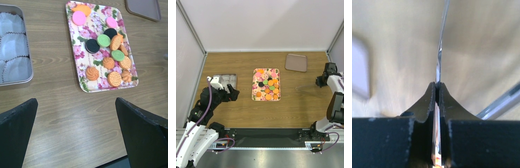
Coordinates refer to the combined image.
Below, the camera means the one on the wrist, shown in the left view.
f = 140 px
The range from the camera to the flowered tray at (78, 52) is 41 cm.
